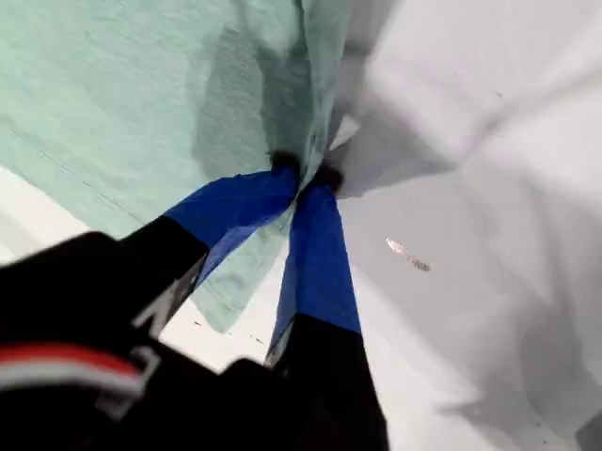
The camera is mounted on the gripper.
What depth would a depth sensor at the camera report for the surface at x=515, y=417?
182 millimetres.
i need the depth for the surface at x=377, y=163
151 millimetres.
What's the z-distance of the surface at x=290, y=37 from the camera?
135 millimetres.
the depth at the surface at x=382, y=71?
134 millimetres.
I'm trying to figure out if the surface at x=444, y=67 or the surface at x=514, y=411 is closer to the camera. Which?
The surface at x=444, y=67.
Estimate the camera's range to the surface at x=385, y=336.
191 millimetres.
